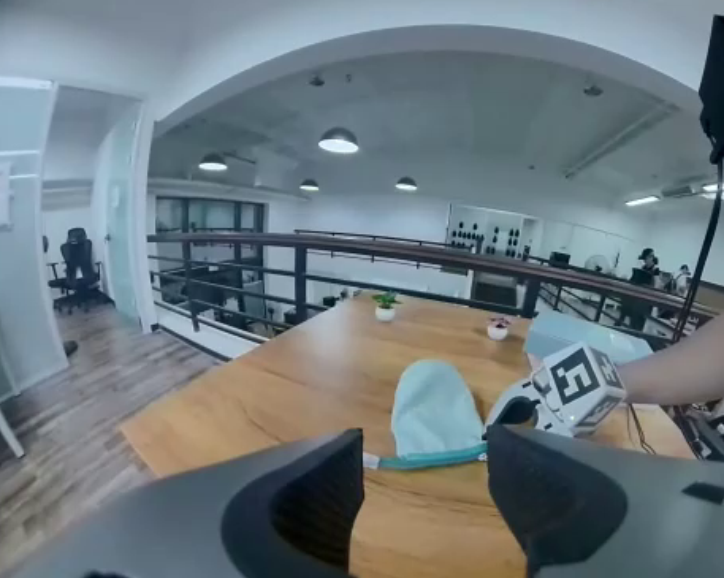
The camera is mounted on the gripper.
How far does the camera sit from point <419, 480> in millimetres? 235 mm.
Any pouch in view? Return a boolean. True
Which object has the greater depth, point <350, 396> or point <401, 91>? Point <401, 91>.
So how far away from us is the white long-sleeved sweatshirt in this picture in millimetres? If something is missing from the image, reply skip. skip
